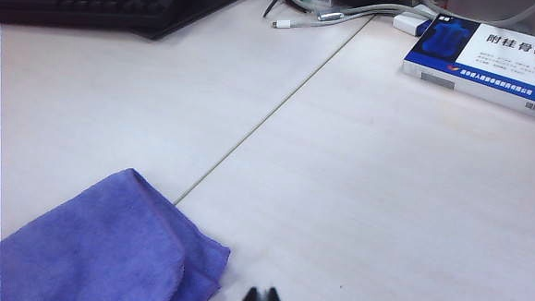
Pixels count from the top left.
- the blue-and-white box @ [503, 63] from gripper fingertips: 447 mm
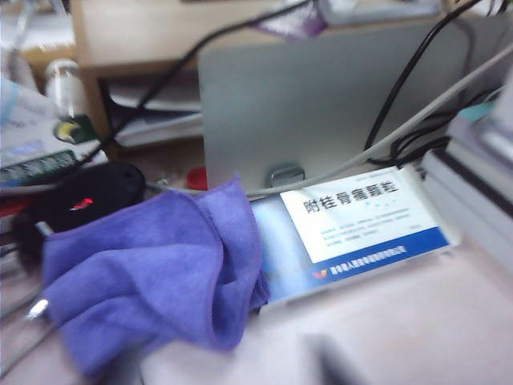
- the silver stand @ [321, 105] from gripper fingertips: 299 mm
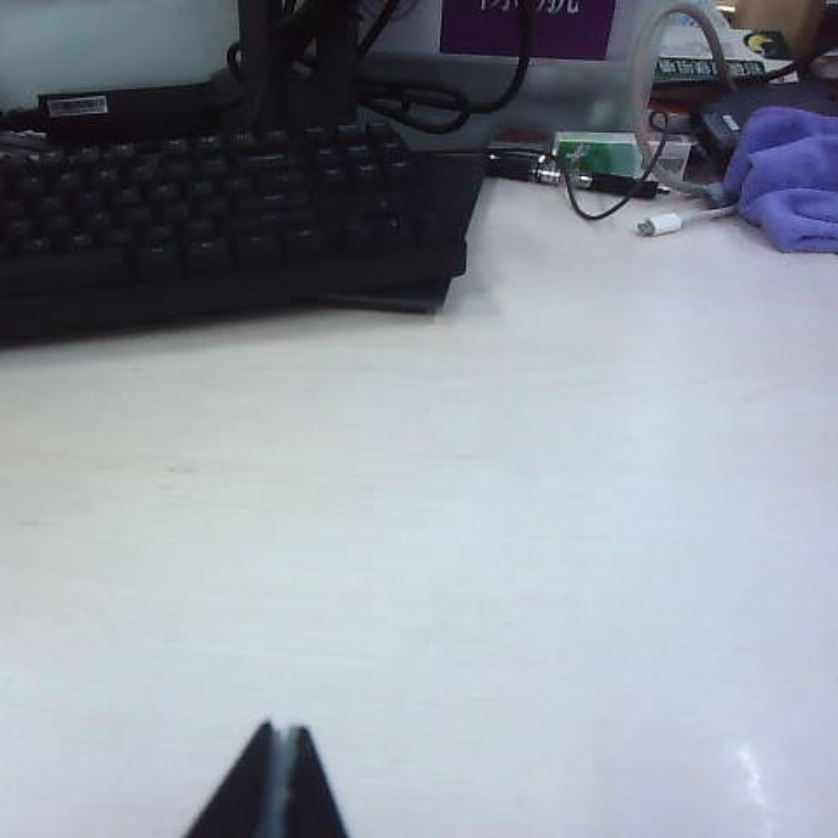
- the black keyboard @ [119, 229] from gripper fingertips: 340 mm
